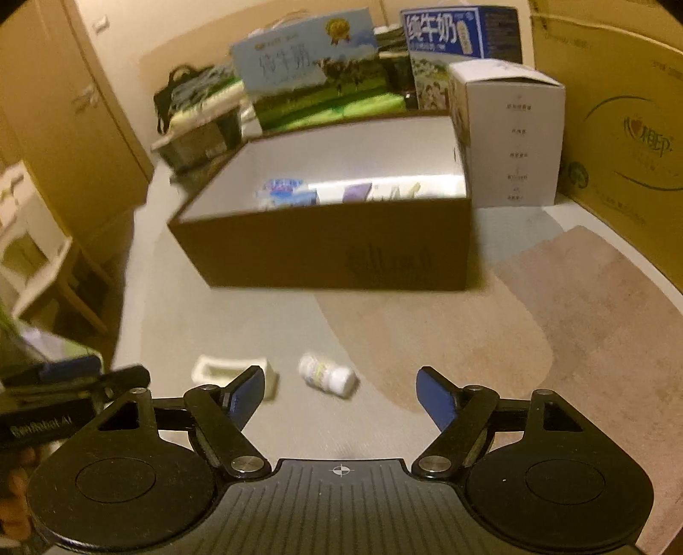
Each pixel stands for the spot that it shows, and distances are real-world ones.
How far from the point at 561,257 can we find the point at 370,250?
236 mm

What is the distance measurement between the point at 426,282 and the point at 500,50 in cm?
39.1

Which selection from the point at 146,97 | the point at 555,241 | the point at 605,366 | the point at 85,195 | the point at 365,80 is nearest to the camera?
the point at 605,366

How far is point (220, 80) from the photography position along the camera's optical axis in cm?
90.9

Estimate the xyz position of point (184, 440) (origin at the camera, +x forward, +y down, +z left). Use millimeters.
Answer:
(252, 137, 148)

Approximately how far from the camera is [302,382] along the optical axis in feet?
0.979

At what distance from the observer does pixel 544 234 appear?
345 millimetres

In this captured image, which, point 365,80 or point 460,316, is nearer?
point 460,316

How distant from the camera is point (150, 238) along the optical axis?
59.6 cm

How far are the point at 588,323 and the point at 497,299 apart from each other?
0.350 ft

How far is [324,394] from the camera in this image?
0.285 meters

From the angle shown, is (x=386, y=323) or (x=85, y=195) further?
(x=85, y=195)

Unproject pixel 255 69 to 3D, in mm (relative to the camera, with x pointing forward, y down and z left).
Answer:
(461, -411, 158)

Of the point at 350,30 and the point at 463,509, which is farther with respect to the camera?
the point at 350,30

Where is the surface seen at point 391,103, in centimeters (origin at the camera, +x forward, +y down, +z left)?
(53.4, -37.1, -9.6)

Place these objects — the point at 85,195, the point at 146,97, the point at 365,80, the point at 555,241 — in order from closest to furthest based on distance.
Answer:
the point at 555,241
the point at 365,80
the point at 146,97
the point at 85,195

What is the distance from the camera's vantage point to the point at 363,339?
316mm

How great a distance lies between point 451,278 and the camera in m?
0.312

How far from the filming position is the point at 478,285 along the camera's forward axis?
32.3 cm

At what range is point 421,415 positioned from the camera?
25.0cm

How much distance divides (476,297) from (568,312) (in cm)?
10.5

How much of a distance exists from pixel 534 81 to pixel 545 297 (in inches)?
10.05

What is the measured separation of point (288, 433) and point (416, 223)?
0.219m
